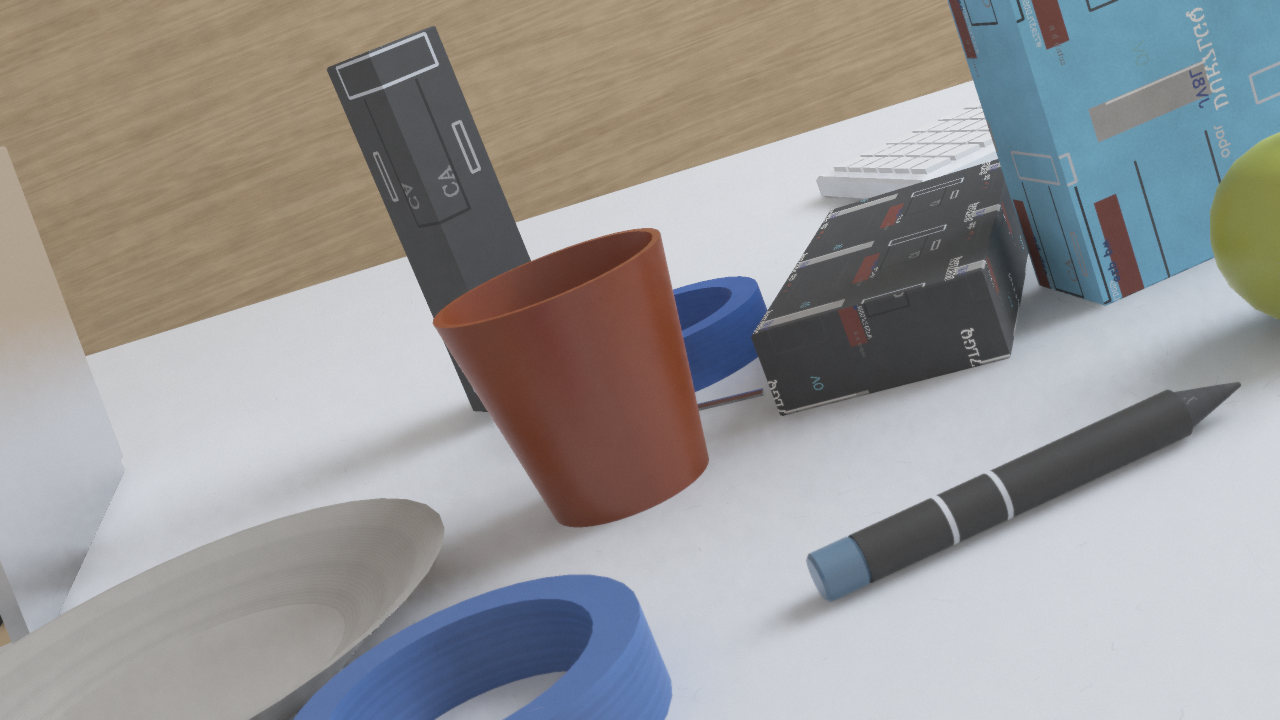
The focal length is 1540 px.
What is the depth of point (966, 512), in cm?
42.1
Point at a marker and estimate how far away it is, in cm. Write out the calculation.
Position in the image: (1010, 489)
Edge pixels: (813, 580), (1240, 383)
Apparent size = √((1240 - 813)² + (580 - 383)²) = 470 px
Physical size ≈ 13.6 cm
Distance from the camera = focal length × physical size / apparent size = 1540 × 13.6 / 470 = 44.6 cm
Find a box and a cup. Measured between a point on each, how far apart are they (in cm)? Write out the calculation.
Box: pixel (430, 169), depth ≈ 70.3 cm
Cup: pixel (586, 375), depth ≈ 52.2 cm
Difference across the image ≈ 12.0 cm
Depth difference = 70.3 - 52.2 = 18.1 cm
Distance = √(difference across the image² + depth difference²) = √(12.0² + 18.1²) = 21.7 cm
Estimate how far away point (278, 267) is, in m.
3.393
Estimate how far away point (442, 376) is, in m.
0.868
